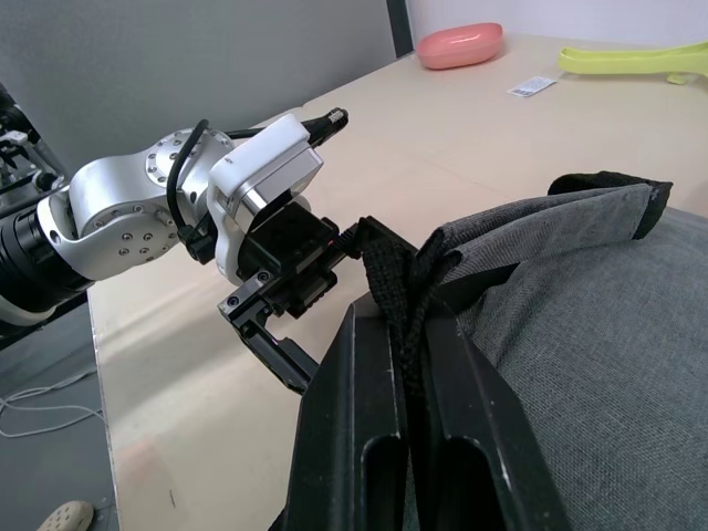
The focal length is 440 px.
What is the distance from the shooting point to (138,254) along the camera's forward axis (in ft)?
0.883

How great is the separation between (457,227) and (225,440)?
227 millimetres

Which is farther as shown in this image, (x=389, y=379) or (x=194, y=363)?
(x=194, y=363)

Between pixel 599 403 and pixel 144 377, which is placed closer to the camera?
pixel 599 403

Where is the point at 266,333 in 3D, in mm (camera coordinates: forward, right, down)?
(204, -40, 34)

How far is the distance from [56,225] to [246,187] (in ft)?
0.478

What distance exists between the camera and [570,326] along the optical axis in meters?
0.123

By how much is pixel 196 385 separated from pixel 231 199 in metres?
0.181

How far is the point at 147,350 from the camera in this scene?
34.6cm

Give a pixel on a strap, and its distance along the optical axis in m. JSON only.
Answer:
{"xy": [388, 259], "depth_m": 0.084}

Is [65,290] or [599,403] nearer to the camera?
[599,403]

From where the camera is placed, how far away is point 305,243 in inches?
8.35

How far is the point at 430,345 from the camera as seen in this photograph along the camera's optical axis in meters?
0.070

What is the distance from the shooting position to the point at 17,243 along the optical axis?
0.804ft

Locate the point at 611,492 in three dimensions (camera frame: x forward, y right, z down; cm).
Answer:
(10.0, 6.0, 5.4)

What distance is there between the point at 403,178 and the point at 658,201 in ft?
1.062

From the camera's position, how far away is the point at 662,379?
0.116m

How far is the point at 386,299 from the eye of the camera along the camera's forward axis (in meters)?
0.079
